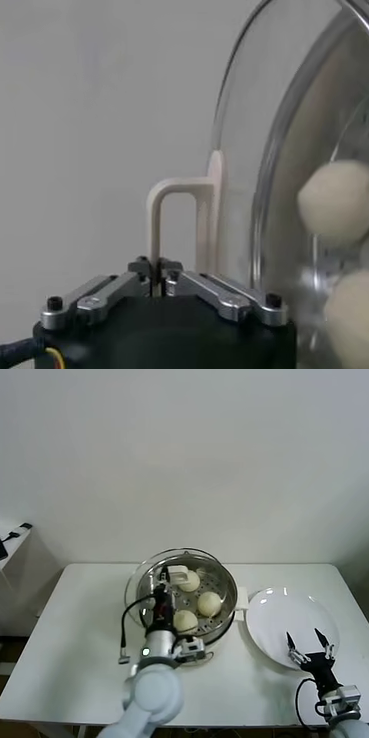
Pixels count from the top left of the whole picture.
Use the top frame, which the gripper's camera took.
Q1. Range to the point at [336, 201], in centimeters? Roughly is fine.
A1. 30 cm.

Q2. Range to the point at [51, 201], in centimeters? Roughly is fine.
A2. 52 cm.

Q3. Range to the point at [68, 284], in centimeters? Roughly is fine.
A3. 54 cm.

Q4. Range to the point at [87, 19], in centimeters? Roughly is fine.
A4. 50 cm.

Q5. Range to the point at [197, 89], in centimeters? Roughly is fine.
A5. 53 cm.

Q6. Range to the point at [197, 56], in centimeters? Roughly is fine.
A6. 52 cm.

